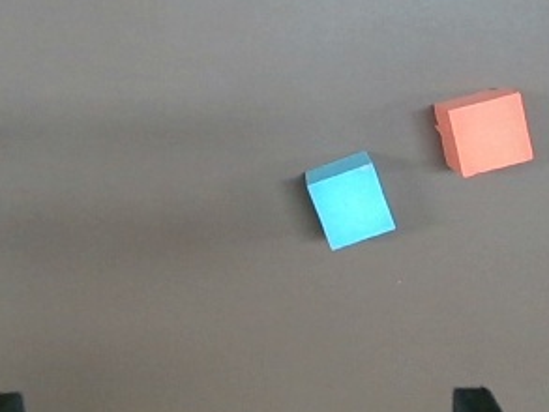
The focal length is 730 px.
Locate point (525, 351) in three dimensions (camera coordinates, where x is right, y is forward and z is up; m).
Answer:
(0.241, 0.705, -0.138)

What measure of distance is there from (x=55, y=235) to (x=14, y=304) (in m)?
0.081

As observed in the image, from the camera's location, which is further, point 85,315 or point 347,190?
point 85,315

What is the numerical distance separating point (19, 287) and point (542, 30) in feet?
1.762

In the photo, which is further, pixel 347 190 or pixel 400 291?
pixel 400 291

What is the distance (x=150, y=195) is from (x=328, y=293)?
0.190m

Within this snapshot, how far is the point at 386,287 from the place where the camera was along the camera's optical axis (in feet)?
2.269

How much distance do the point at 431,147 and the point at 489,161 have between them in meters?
0.068

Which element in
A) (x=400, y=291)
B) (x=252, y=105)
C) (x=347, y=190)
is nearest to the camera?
(x=347, y=190)

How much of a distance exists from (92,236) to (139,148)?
3.77 inches

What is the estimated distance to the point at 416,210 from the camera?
26.46 inches

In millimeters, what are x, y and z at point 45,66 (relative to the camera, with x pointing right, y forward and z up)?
(-205, 646, 126)

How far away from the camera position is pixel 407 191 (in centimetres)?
66.8

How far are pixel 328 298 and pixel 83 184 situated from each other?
25.2 centimetres

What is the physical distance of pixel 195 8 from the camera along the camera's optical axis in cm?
62.9

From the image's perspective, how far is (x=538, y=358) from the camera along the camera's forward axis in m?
0.707

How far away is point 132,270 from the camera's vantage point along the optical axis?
0.693 m

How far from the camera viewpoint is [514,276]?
2.251ft

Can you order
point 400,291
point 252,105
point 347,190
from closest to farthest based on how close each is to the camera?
point 347,190 → point 252,105 → point 400,291

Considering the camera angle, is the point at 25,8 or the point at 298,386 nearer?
the point at 25,8

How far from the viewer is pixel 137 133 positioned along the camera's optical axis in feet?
2.164

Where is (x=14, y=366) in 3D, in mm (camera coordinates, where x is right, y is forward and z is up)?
(-251, 720, -153)

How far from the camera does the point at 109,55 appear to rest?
64.1cm
